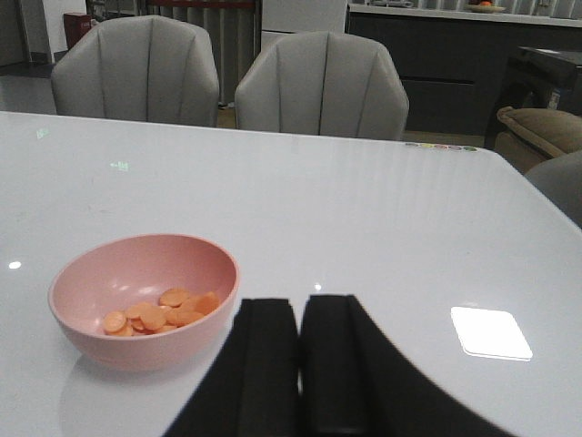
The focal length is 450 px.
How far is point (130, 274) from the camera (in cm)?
38.0
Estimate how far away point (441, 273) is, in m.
0.473
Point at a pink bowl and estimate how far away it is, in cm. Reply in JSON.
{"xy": [125, 272], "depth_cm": 37.8}
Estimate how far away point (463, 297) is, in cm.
43.8
